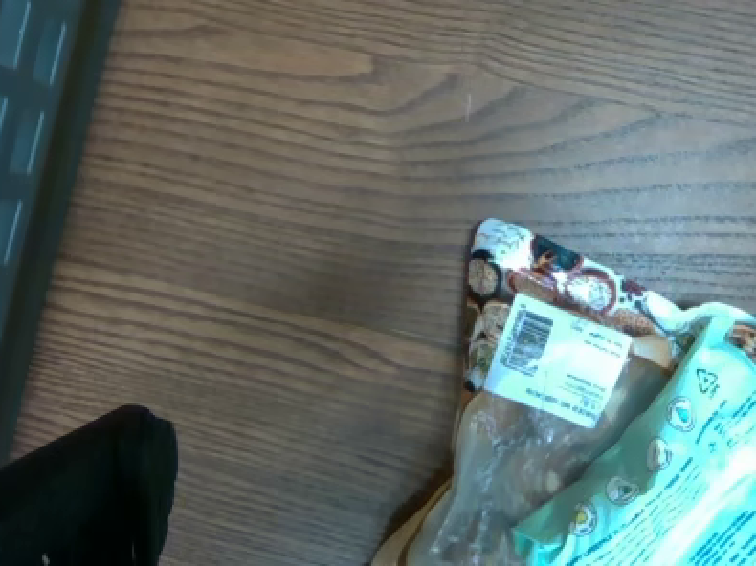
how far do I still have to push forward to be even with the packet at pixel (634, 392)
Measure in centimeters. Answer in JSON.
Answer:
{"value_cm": 11.7}
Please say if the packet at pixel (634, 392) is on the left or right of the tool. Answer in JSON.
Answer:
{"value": "right"}
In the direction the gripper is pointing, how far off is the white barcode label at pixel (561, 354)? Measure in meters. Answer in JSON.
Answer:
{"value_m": 0.123}
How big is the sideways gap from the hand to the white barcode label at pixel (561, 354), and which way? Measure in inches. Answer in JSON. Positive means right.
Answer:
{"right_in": 1.5}
